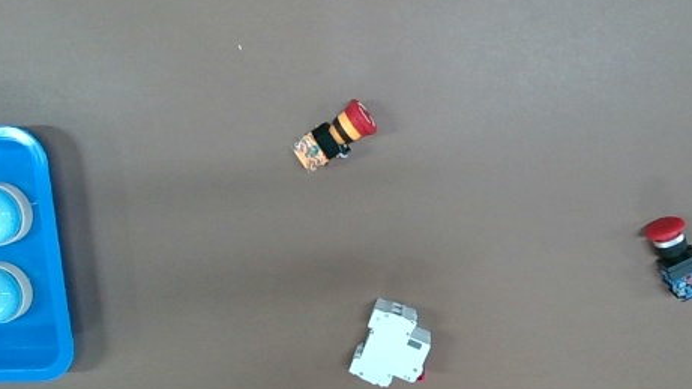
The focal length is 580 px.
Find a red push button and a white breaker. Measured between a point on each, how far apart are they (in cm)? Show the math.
Red push button: at (676, 256), depth ≈ 56.2 cm
White breaker: at (392, 344), depth ≈ 57.5 cm
Difference across the image ≈ 29.0 cm
Depth difference = 57.5 − 56.2 = 1.3 cm
Straight-line distance = √(difference across the image² + depth difference²) = √(29.0² + 1.3²) = 29.0 cm
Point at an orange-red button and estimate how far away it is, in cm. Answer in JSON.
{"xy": [335, 135], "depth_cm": 54.9}
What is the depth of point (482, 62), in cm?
55.9
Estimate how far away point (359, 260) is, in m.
0.599
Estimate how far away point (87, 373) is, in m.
0.631
